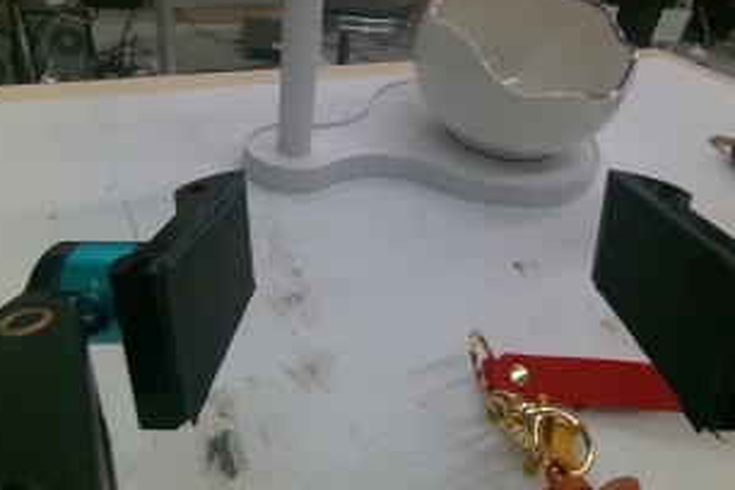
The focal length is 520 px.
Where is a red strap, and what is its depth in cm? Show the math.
Position in the image: (581, 382)
Edges: (580, 407), (583, 358)
Size in pixels = sqrt((583 - 580)**2 + (407 - 358)**2) = 49 px
True size ~ 1.8 cm
Distance = focal length * true size / size in pixels = 520 * 1.8 / 49 = 19.1 cm
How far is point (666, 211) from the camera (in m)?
0.086
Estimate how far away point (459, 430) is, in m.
0.184
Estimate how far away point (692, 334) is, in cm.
7.9
